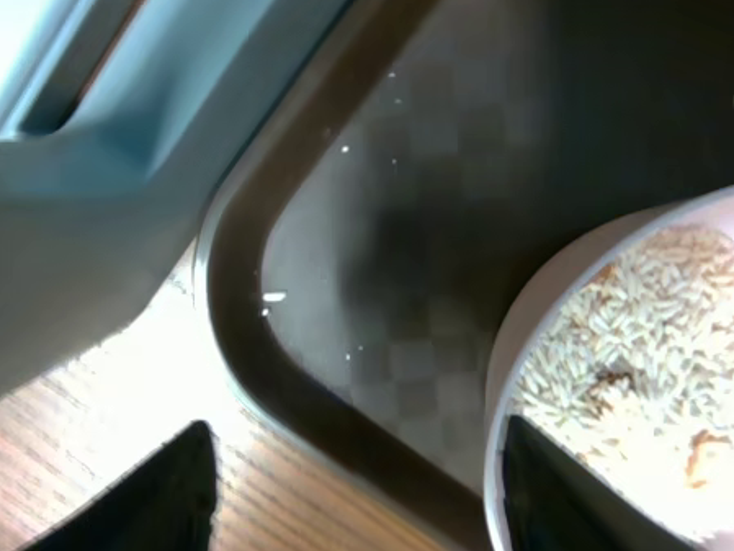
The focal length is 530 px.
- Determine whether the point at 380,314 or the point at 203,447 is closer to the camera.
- The point at 203,447 is nearer the lens.
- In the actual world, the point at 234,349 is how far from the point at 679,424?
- Around 12.0 centimeters, point to point.
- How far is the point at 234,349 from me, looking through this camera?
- Its depth is about 14.2 centimeters.
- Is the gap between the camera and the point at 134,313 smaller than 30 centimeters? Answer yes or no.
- yes
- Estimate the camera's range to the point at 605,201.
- Maybe 14.6 centimeters.
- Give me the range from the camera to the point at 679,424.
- Its depth is about 14.2 centimeters.
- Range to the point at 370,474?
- The depth is 15.2 centimeters.
